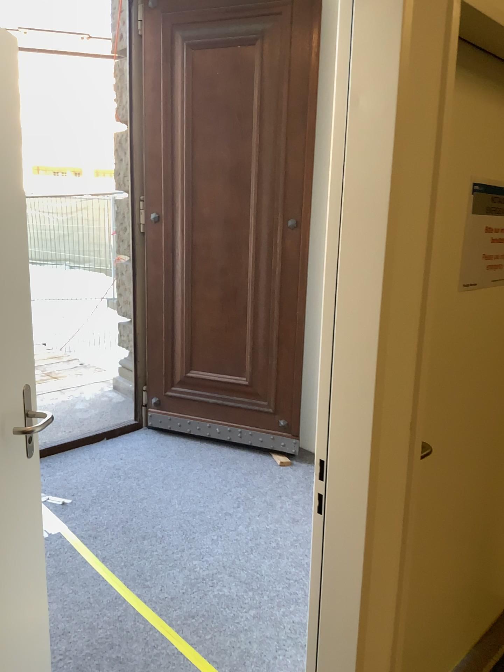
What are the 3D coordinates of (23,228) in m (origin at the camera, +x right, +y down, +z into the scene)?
(-0.60, -0.26, 1.47)

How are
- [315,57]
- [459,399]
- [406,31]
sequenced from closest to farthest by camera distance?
[406,31]
[459,399]
[315,57]

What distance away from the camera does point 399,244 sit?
3.63 feet

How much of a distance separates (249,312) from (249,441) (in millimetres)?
865

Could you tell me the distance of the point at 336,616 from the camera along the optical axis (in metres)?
1.22

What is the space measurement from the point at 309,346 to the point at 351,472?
229 cm

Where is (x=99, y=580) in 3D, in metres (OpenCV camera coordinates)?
(-0.65, 1.09, 2.42)

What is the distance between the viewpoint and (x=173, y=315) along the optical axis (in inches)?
148

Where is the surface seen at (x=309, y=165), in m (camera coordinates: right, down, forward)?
(0.34, -0.95, 3.23)

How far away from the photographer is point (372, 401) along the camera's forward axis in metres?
1.10

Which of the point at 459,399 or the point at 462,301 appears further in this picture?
the point at 459,399

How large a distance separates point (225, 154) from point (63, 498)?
220 cm

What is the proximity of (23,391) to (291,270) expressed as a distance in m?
2.15

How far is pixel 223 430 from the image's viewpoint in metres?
3.79

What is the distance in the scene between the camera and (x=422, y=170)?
110cm

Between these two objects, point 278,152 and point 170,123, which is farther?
point 170,123

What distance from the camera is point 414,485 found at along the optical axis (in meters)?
1.50

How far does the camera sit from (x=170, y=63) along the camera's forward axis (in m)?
3.44

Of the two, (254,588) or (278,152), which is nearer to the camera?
(254,588)

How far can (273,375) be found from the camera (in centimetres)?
358

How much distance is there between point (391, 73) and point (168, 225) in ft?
9.30

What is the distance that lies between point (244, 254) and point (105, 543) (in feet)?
5.99

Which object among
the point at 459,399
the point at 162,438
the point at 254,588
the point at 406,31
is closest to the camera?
the point at 406,31
